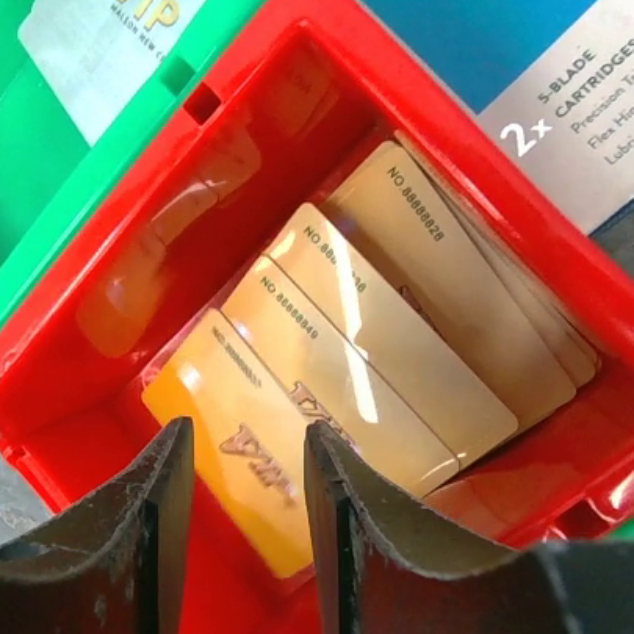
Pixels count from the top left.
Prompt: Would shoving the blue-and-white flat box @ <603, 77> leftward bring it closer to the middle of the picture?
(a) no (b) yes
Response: b

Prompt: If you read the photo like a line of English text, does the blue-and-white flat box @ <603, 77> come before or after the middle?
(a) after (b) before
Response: a

